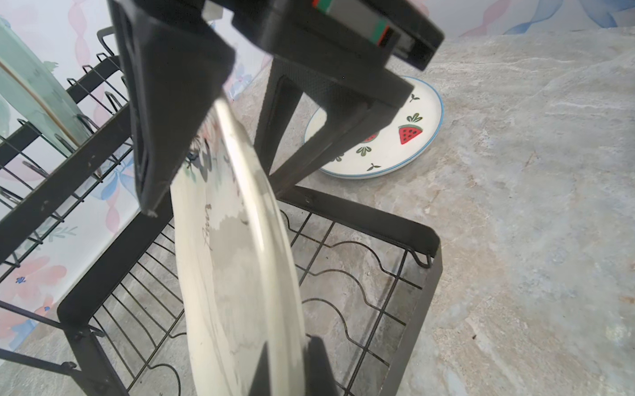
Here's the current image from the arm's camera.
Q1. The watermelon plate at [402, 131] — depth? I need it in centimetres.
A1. approx. 44.2 centimeters

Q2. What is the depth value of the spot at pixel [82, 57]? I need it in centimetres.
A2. approx. 47.4 centimeters

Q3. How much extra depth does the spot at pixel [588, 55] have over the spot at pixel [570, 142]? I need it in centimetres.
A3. approx. 6.1 centimeters

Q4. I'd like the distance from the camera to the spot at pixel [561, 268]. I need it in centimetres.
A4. approx. 29.1 centimeters

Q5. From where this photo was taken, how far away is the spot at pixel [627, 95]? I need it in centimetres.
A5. approx. 36.6 centimeters

